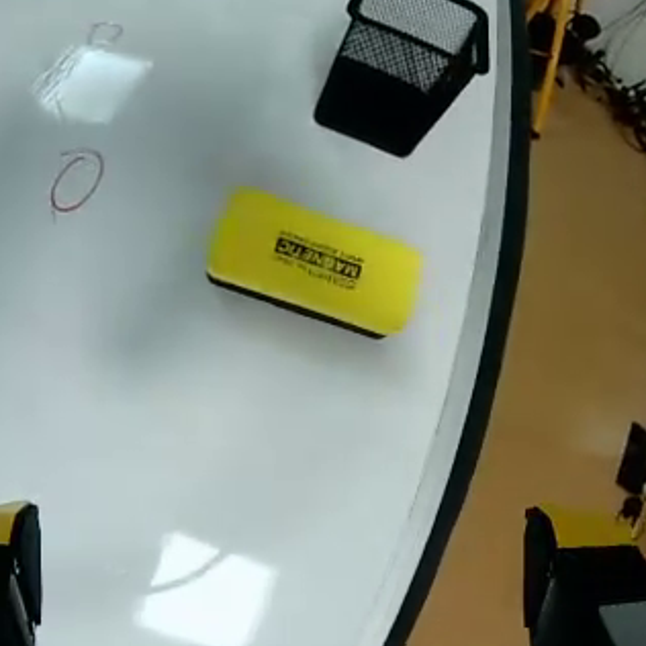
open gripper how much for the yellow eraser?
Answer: 2.1 inches
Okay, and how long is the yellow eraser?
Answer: 4.3 inches
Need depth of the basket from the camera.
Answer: 6.9 inches
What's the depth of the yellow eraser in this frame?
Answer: 8.4 inches
